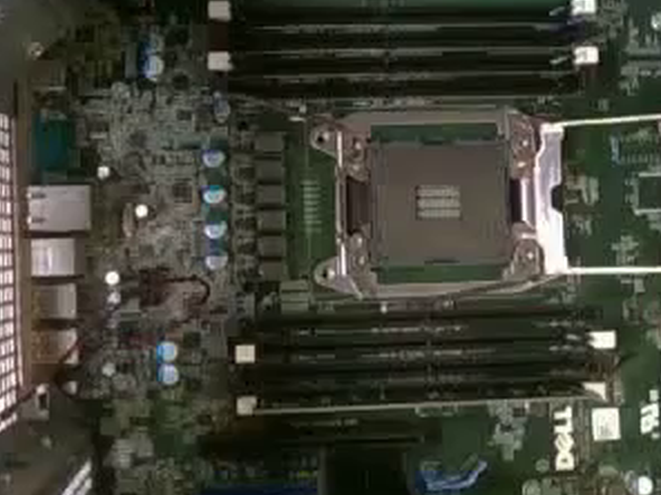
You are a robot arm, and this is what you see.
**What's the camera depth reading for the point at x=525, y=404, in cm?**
I'd say 37 centimetres.

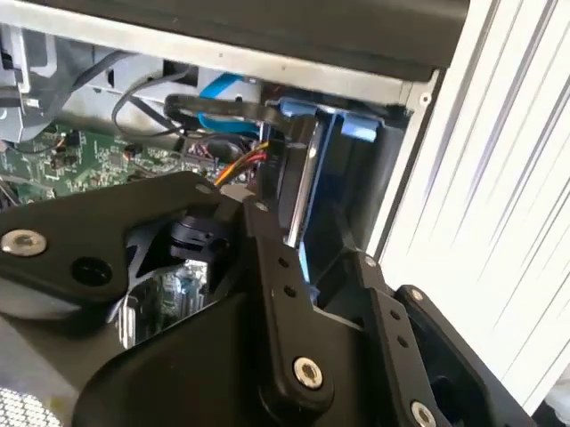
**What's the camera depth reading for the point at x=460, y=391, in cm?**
I'd say 8 centimetres.

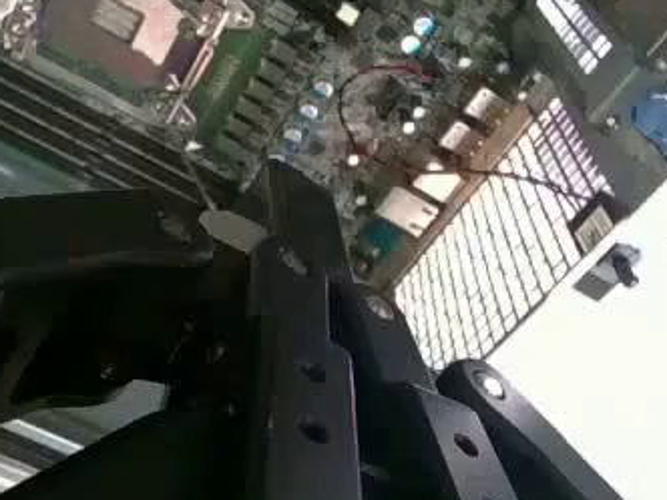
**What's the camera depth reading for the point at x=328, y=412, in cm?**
I'd say 9 centimetres.

